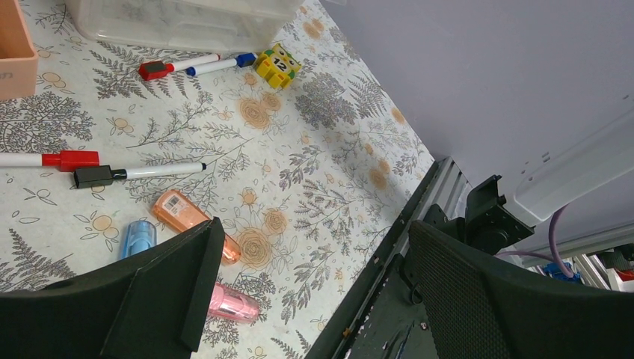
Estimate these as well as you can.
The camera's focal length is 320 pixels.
If the image is revealed gradually from the bottom up, which of the blue-capped marker at pixel column 245, row 59 or the red-capped marker at pixel column 71, row 160 appears last? the blue-capped marker
To shift the view from the blue-capped marker at pixel column 245, row 59 toward the red-capped marker at pixel column 71, row 160, should the camera pan left or right? left
If the image were spun a whole turn in its own plane, would the red-capped marker at pixel column 71, row 160 lie to the left or right of the blue-capped marker at pixel column 245, row 59? left
With depth measured from the camera, does `depth(the blue-capped marker at pixel column 245, row 59) < depth(the red-capped marker at pixel column 71, row 160)` hold? no
